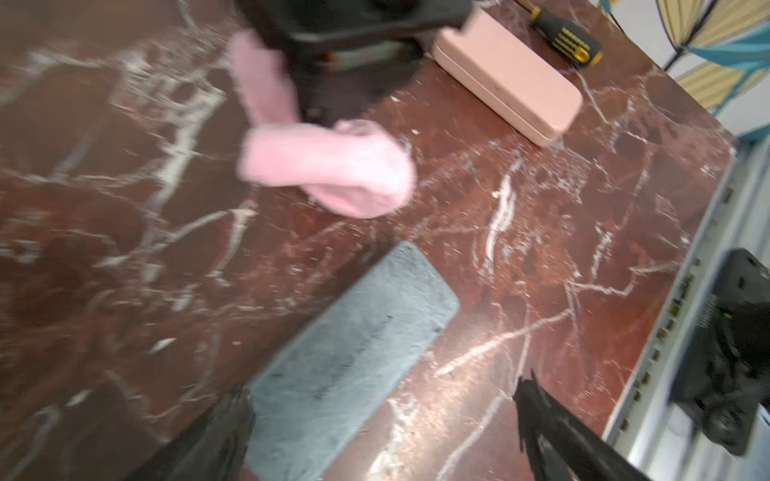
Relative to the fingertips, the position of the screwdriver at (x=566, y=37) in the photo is higher.
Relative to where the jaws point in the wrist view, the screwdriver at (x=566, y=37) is 14.6cm up.
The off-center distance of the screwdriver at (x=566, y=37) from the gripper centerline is 22.5cm to the right.
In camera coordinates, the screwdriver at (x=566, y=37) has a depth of 33.2cm.
